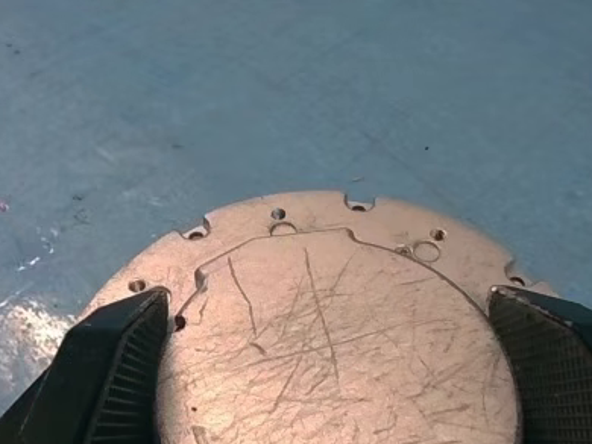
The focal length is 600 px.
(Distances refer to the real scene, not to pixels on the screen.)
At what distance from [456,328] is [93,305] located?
0.062m

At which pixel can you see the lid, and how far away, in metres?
(336,402), 0.087 metres

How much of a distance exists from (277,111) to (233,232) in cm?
10.8

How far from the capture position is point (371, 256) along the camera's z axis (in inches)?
4.18

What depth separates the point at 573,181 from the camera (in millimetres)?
191

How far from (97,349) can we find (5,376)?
8.4 cm

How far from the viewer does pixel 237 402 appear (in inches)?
3.45

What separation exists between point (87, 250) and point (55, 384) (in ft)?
0.348

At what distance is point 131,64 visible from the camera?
240 mm

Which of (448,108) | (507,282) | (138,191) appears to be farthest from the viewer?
(448,108)

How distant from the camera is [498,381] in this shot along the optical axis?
90 mm

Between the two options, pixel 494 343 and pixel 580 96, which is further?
pixel 580 96

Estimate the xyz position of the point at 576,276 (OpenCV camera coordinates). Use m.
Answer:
(0.075, 0.015, 0.165)

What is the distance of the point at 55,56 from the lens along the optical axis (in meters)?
0.245

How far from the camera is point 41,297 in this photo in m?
0.161

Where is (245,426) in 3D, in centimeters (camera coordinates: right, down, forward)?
(-0.7, 2.9, 8.5)

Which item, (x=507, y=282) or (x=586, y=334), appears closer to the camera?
(x=586, y=334)

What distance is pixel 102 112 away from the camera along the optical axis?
21.9 cm
